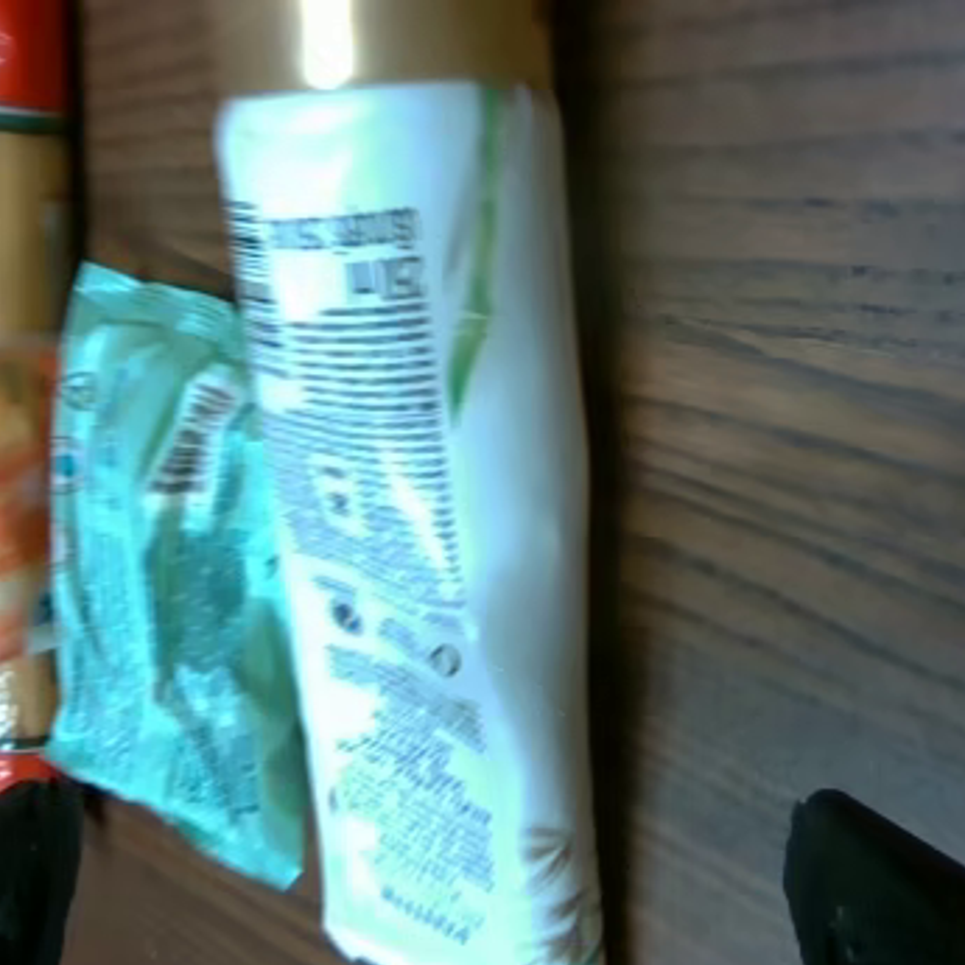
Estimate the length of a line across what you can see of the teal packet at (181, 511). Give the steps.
Physical size ≈ 12.1 cm
Edge pixels: (176, 827), (186, 293)
Size in pixels = √((186 − 176)² + (827 − 293)²) = 534 px
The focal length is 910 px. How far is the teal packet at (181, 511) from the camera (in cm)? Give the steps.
Distance from the camera = focal length × physical size ÷ size in pixels = 910 × 12.1 ÷ 534 = 20.6 cm
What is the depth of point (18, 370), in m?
0.20
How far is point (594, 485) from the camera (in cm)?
15.5
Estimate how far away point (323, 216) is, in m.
0.12
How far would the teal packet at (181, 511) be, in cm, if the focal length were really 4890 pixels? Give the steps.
Distance from the camera = focal length × physical size ÷ size in pixels = 4890 × 12.1 ÷ 534 = 110.8 cm
